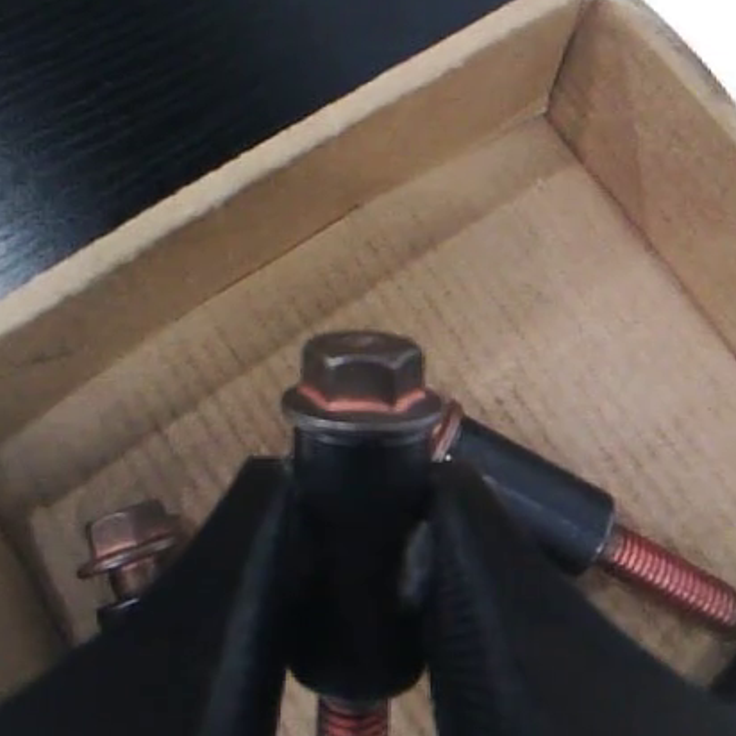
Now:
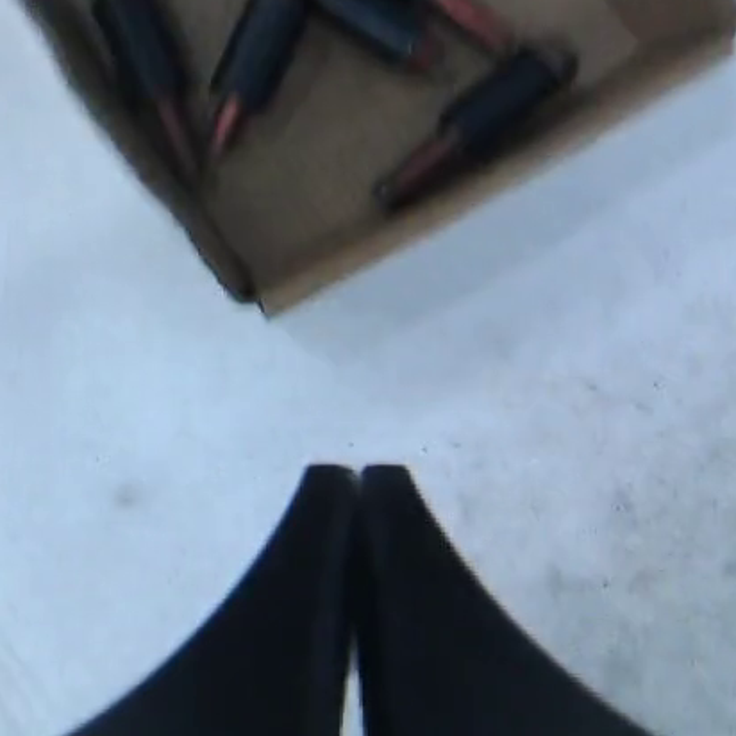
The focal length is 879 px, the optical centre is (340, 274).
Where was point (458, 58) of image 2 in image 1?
[656, 635]
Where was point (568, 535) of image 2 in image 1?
out of view
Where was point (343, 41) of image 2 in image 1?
hidden
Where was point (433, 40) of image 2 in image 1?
[615, 611]
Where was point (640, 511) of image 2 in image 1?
out of view
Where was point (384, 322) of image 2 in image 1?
out of view
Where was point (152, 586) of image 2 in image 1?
out of view
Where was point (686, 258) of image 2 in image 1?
out of view
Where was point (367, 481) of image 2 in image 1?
on the gripper
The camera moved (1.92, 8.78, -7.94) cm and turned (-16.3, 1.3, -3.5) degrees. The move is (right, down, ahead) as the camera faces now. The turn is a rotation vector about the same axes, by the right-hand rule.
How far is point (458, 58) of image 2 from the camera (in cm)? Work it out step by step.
Match in image 1: (656, 635)
Lens distortion: small
Without the rotation = (656, 635) rotated by (16.3, -1.3, 3.5) degrees = (598, 382)
Shift in y = 382 - 58 = 324 px
Pixels from centre = 382 - 274 = 108 px
Depth = (focal length * move down - pixels from centre * move ahead) / shift = (879 * 8.78 - 108 * (-7.94)) / 324 = (7717.62 - (-857.52)) / 324 = 8575.14 / 324 = 26.5 cm
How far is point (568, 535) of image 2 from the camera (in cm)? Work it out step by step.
Match in image 1: out of view, so can't triangulate
Estimated depth ≈ 27.2 cm
